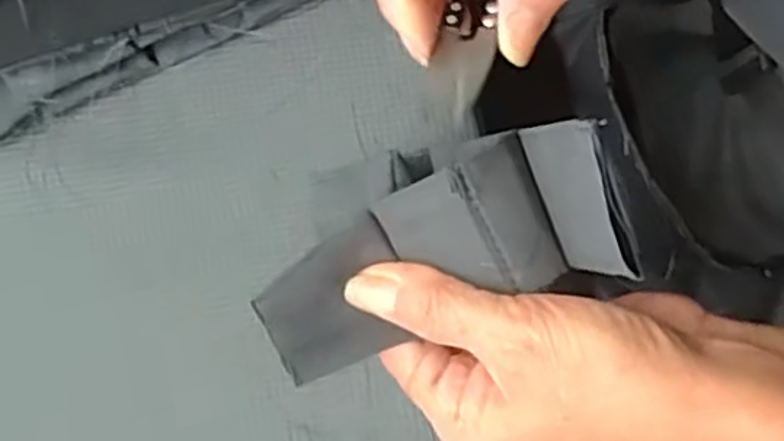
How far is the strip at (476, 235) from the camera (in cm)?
25.8
